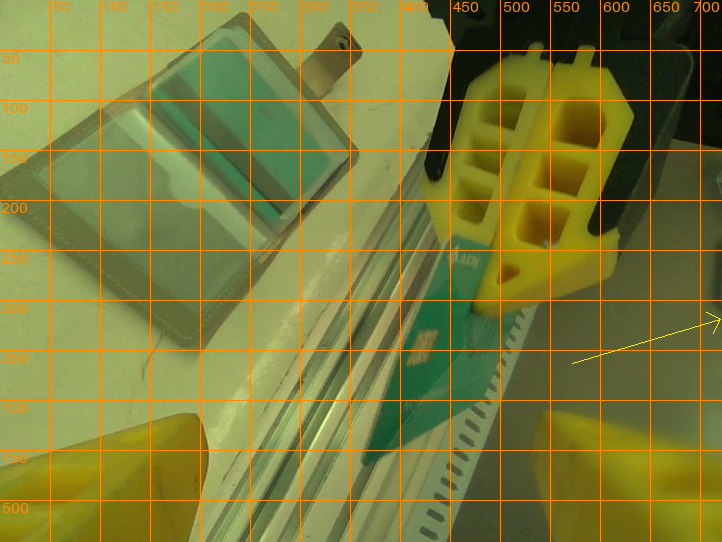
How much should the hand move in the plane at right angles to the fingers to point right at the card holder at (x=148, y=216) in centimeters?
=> left 10.3 centimetres, up 0.5 centimetres
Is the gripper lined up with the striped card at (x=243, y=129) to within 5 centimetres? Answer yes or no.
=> no
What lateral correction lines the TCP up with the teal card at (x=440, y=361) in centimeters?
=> right 1.8 centimetres
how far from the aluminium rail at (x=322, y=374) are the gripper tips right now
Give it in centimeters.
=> 16.9 centimetres
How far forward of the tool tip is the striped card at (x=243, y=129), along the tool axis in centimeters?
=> 17.3 centimetres
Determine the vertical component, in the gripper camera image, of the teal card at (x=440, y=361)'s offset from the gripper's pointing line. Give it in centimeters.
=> up 0.5 centimetres
